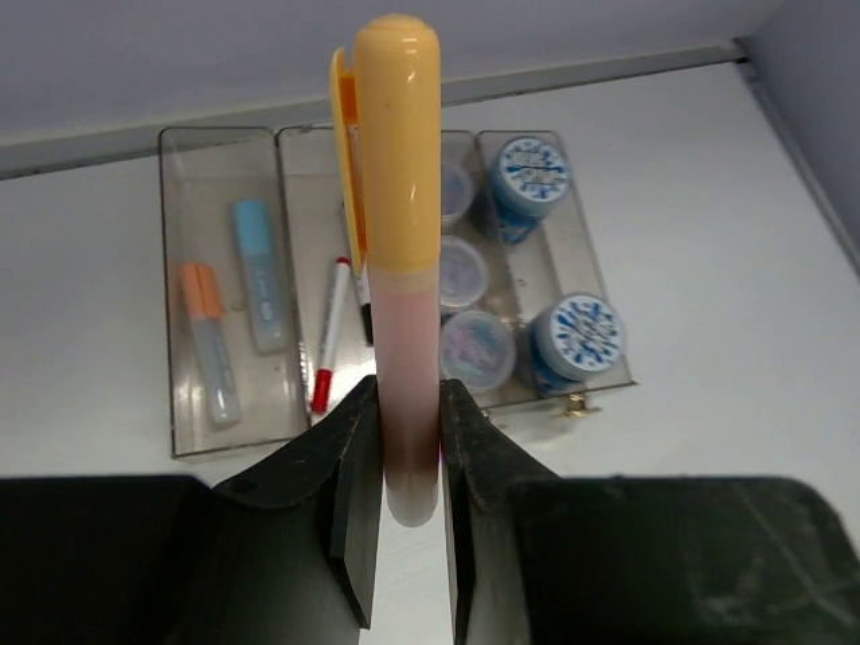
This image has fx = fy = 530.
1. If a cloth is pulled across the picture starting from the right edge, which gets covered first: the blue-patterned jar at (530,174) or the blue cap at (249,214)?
The blue-patterned jar
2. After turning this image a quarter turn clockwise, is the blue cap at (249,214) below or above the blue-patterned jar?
Above
